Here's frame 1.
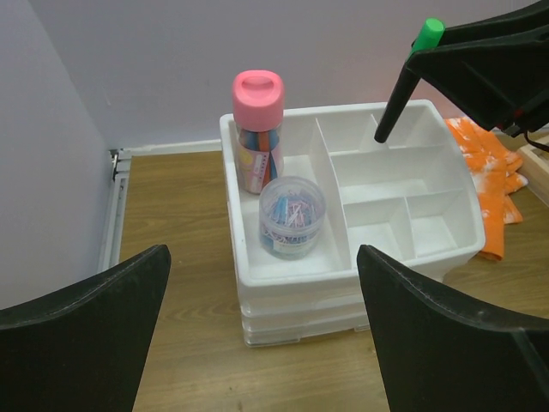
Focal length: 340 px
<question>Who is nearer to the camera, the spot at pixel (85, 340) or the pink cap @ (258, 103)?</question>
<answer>spot at pixel (85, 340)</answer>
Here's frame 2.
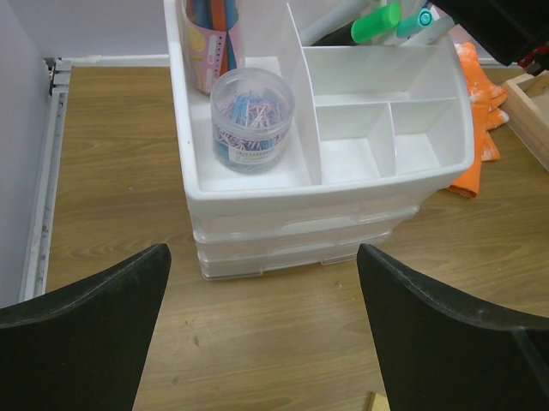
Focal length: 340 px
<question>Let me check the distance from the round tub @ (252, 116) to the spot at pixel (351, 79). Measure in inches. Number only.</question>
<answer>4.7</answer>
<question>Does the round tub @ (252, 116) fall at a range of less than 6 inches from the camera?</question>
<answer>No</answer>
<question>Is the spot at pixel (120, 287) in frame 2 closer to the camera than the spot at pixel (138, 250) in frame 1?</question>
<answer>Yes</answer>
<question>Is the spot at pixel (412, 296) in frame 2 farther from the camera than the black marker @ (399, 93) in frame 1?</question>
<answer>No</answer>
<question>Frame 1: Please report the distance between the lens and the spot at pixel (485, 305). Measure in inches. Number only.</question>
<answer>3.2</answer>
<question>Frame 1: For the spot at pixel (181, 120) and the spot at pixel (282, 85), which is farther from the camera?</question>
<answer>spot at pixel (181, 120)</answer>
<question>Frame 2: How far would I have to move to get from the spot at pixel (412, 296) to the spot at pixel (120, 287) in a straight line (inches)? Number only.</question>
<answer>3.4</answer>
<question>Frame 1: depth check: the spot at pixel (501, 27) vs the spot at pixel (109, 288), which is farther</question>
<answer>spot at pixel (501, 27)</answer>
